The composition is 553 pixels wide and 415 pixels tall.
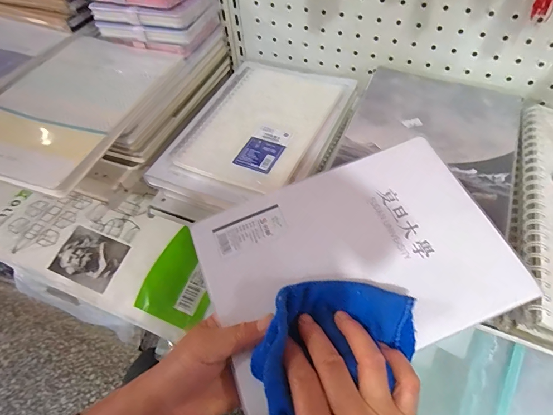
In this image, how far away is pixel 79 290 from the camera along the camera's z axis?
57.2 centimetres

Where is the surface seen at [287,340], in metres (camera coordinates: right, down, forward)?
(0.008, 0.099, 0.267)

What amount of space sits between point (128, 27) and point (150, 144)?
0.576 ft

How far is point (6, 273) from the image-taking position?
1.003 meters

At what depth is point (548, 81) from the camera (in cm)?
43.5

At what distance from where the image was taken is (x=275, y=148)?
0.425 m

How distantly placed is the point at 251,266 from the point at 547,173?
1.060 feet

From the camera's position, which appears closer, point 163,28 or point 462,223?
point 462,223

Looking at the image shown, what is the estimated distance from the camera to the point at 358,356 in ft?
0.830

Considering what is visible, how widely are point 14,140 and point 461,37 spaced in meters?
0.534

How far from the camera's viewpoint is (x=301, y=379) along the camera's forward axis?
0.247 meters

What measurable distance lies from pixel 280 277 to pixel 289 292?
2.4 centimetres

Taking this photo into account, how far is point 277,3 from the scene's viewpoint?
0.493m

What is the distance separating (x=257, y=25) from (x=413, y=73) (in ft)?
0.773

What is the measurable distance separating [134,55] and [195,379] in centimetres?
43.6

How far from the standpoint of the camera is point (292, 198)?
348mm

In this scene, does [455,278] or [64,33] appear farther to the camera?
[64,33]

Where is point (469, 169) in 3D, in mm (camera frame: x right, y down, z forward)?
(202, -39, 372)

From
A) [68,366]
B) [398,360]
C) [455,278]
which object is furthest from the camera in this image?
[68,366]

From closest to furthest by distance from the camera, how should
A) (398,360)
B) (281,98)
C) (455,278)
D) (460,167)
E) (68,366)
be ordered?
1. (398,360)
2. (455,278)
3. (460,167)
4. (281,98)
5. (68,366)

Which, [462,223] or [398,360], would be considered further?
[462,223]

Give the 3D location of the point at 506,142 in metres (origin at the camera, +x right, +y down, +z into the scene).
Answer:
(0.252, -0.071, 0.390)

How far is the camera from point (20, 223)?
63.0 centimetres
